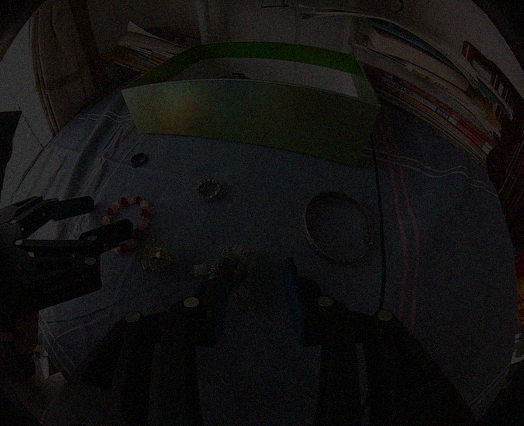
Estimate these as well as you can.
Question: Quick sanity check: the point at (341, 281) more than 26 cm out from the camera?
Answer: no

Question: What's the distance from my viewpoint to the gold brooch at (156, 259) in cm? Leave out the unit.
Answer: 12.2

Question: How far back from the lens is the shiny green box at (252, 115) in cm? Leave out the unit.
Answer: 16.9

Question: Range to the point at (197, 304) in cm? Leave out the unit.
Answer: 7.3

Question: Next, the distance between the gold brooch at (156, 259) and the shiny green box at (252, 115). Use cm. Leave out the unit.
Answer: 14.4

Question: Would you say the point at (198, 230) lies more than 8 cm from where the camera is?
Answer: yes

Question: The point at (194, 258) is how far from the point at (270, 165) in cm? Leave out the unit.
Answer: 10.6

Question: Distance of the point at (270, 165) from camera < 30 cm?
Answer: yes

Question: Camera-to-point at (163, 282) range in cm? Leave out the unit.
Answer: 12.9

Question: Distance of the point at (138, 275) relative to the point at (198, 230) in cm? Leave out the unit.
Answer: 6.1

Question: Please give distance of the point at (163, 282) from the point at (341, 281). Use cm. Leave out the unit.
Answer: 12.8

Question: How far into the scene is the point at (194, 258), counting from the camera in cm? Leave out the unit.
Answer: 14.0

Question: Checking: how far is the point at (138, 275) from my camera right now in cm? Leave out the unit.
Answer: 13.1

